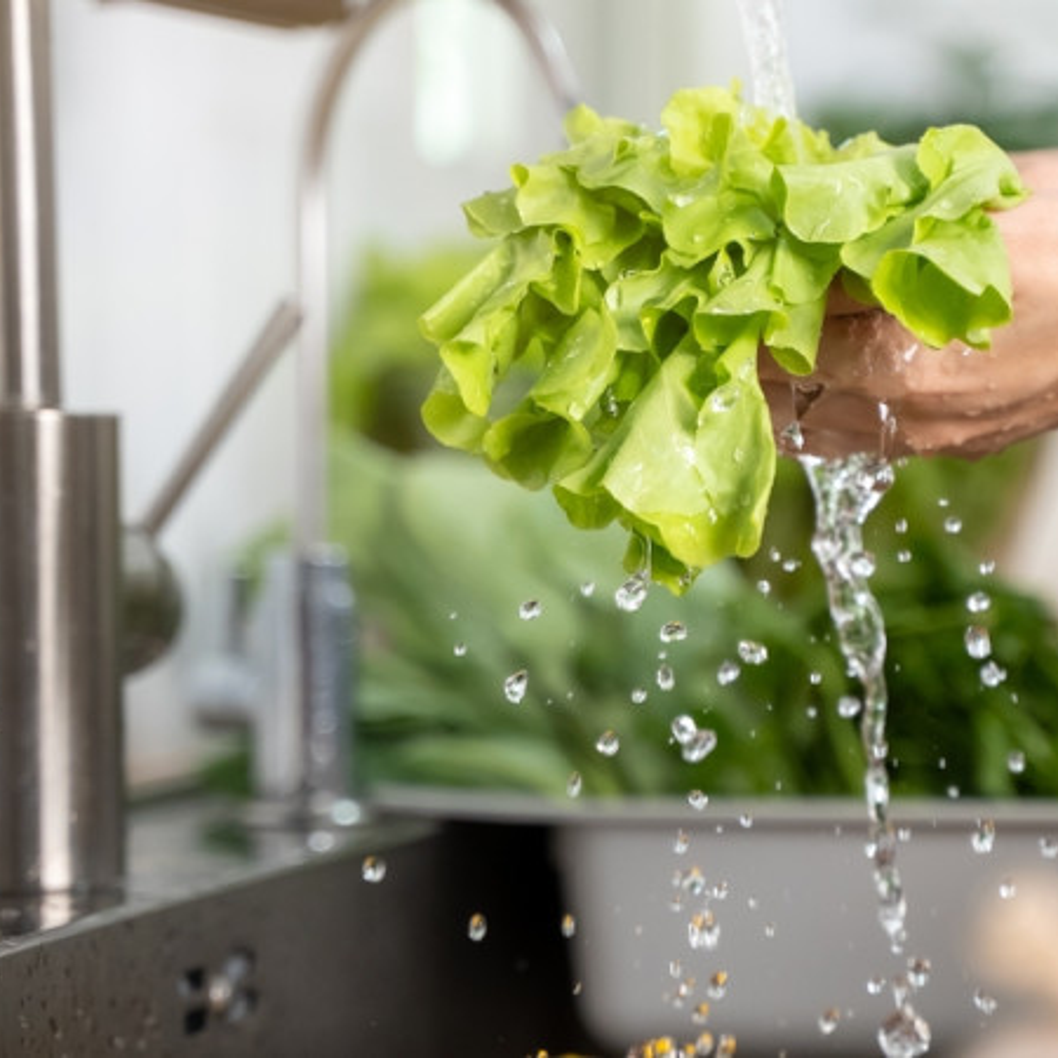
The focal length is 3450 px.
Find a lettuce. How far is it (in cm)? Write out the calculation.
Location: (694, 306)
Edge pixels: (436, 433), (1000, 151)
Span in pixels = √((1000 - 436)² + (433 - 151)²) = 631 px
Real span ≈ 20.6 cm
Depth = focal length × real span / span in pixels = 3450 × 20.6 / 631 = 112.6 cm
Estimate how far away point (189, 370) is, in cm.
177.8
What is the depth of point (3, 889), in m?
1.283
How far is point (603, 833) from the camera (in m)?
1.487
